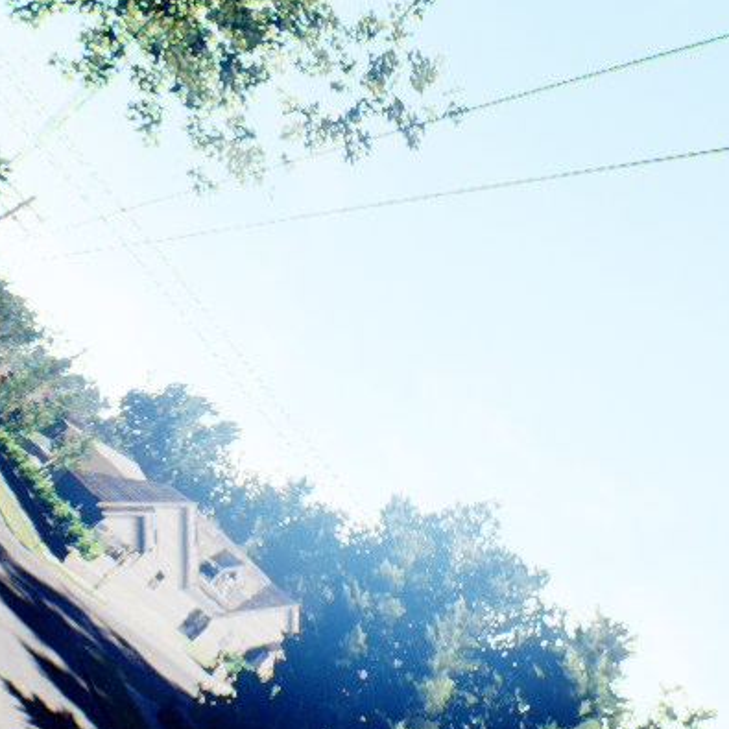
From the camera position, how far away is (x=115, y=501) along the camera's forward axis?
44.5 metres

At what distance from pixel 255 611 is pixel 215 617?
3525 millimetres

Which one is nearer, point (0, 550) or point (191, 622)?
point (0, 550)

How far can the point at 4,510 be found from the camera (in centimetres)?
3447

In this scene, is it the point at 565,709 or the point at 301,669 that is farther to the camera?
the point at 301,669

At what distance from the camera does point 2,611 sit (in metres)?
18.7

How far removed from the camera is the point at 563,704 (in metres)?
15.2

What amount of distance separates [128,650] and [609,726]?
131 ft

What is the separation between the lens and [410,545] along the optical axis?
22.5 metres

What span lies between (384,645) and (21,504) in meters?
30.9

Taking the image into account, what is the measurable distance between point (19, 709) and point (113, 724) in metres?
4.21

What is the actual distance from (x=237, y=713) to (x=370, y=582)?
20.0 feet

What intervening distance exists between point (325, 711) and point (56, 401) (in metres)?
64.9

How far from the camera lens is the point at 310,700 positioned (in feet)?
66.9

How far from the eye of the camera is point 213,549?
2085 inches

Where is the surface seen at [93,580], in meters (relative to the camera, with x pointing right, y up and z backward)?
(-15.14, -12.45, -34.59)

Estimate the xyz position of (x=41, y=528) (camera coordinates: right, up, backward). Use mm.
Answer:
(-19782, -10443, -38447)

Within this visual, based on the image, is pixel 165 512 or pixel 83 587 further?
pixel 165 512

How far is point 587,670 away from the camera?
15.6 m

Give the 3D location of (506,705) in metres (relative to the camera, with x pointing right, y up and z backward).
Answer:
(4.01, -9.56, -15.56)

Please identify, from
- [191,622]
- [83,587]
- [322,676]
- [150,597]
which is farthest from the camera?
[191,622]

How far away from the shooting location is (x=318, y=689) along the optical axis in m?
19.9

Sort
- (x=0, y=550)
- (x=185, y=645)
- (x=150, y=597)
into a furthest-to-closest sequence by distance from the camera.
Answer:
(x=150, y=597) > (x=185, y=645) > (x=0, y=550)
